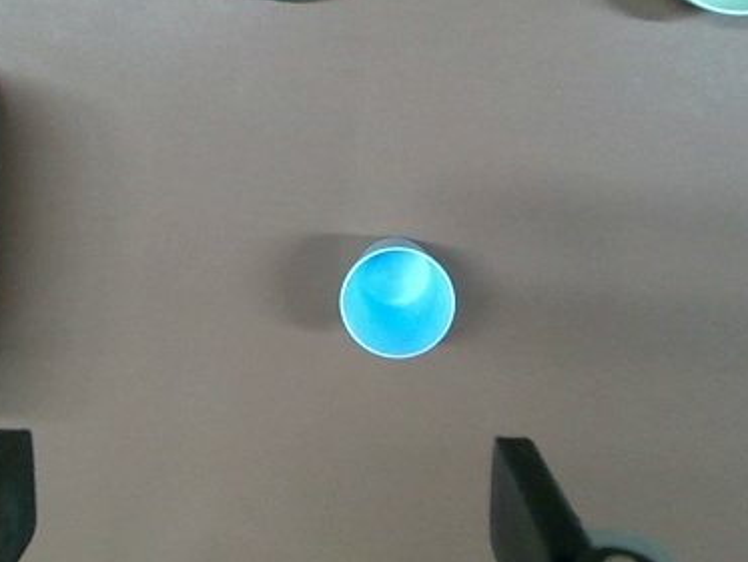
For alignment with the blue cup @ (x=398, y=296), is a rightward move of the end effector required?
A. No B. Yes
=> B.
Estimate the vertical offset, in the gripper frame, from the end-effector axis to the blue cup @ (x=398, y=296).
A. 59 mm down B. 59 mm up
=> A.
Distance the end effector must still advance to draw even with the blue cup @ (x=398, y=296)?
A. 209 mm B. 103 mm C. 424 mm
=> C.
